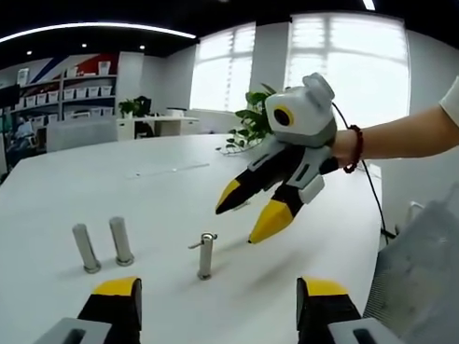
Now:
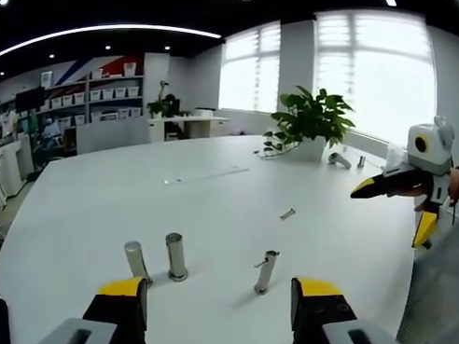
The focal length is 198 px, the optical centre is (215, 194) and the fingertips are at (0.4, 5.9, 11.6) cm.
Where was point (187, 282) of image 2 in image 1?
[134, 267]
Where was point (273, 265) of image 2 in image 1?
[211, 249]
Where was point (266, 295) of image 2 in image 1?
[210, 280]
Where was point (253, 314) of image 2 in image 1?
[198, 297]
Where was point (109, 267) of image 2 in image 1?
[68, 255]
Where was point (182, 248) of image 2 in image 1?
[125, 232]
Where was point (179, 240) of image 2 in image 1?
[121, 223]
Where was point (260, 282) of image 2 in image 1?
[202, 268]
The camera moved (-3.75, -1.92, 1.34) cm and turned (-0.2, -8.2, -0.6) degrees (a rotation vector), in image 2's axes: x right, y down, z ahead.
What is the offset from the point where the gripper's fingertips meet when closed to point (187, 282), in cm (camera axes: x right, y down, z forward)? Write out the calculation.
In image 1: (134, 267)
Lens distortion: too large to triangulate
Depth by eye ≈ 23.5 cm
Right of the camera ≈ -3.6 cm
Down from the camera ≈ 11.4 cm
From the fingertips = (right, down, depth) - fingertips = (-3.6, 11.4, 23.5) - (0.4, 5.9, 11.6) = (-4.0, 5.5, 11.9) cm
Between the fingers? no
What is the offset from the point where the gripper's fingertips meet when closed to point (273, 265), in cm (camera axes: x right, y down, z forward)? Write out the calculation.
In image 1: (211, 249)
Lens distortion: too large to triangulate
Depth by eye ≈ 20.2 cm
Right of the camera ≈ 6.4 cm
Down from the camera ≈ 7.8 cm
From the fingertips = (right, down, depth) - fingertips = (6.4, 7.8, 20.2) - (0.4, 5.9, 11.6) = (6.0, 1.9, 8.6) cm
Between the fingers? no
